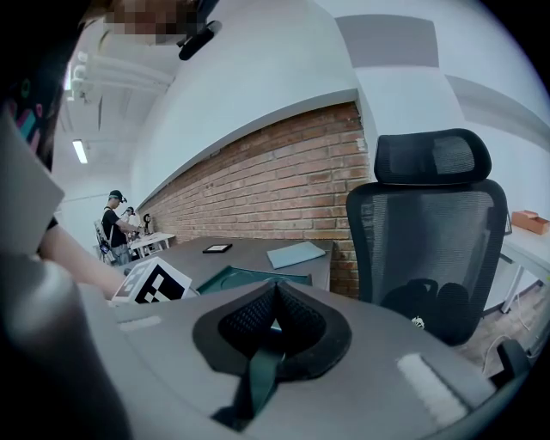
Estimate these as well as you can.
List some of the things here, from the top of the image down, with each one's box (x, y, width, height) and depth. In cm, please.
1. light blue notebook: [267, 241, 59, 28], 51.1 cm
2. green tray: [197, 266, 115, 29], 31.1 cm

